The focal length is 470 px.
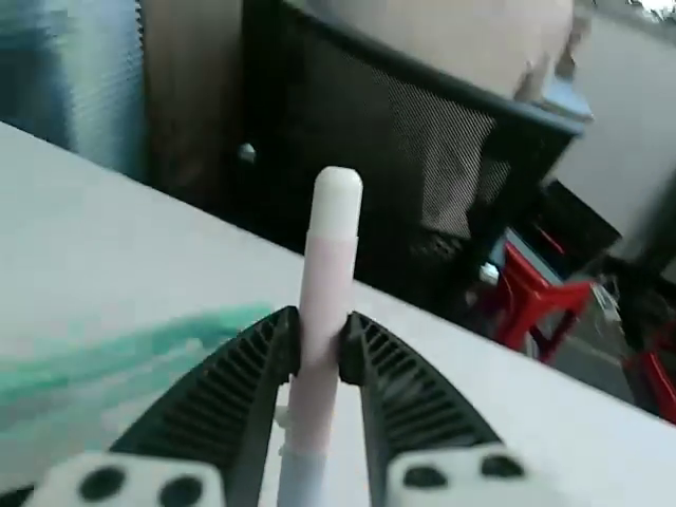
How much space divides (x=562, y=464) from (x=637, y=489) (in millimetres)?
82

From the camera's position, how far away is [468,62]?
698 millimetres

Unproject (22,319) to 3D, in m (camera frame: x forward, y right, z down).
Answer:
(0.409, -0.280, 0.056)

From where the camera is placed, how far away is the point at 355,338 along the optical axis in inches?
4.90

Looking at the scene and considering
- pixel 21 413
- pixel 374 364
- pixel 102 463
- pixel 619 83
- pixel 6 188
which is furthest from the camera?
pixel 619 83

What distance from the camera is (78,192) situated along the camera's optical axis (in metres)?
0.539

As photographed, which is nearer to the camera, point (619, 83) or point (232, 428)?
point (232, 428)

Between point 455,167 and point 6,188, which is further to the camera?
point 455,167

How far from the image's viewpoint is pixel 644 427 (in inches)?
20.58

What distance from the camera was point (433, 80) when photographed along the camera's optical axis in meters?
0.662

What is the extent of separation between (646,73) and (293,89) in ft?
5.766

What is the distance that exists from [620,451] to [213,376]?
0.521 m

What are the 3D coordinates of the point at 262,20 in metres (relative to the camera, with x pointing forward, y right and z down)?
(0.681, -0.123, -0.332)

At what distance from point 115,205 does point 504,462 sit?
1.806ft

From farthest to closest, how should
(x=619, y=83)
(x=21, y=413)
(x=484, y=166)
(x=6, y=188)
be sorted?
1. (x=619, y=83)
2. (x=484, y=166)
3. (x=6, y=188)
4. (x=21, y=413)

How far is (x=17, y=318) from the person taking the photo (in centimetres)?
40.9

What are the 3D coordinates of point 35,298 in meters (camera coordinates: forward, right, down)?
(0.428, -0.281, 0.040)

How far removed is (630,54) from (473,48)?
5.085 feet

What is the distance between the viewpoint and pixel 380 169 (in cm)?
76.8

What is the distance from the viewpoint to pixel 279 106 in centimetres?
74.6

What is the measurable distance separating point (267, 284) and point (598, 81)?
193.7 cm

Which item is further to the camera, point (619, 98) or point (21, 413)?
point (619, 98)

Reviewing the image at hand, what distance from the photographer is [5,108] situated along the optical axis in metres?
0.844
